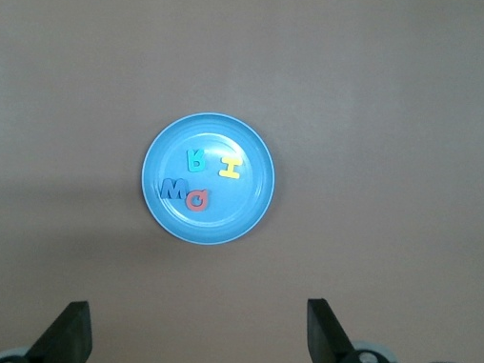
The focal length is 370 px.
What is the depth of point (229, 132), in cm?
56.3
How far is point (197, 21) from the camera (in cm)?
56.2
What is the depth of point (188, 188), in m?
0.569
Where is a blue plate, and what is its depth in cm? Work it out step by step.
Pixel: (208, 173)
Endpoints: (142, 179), (273, 179)
Size in pixels = 273 - 142 = 131 px
Physical size: about 19.7 cm
Depth = focal length * physical size / size in pixels = 370 * 19.7 / 131 = 55.6 cm
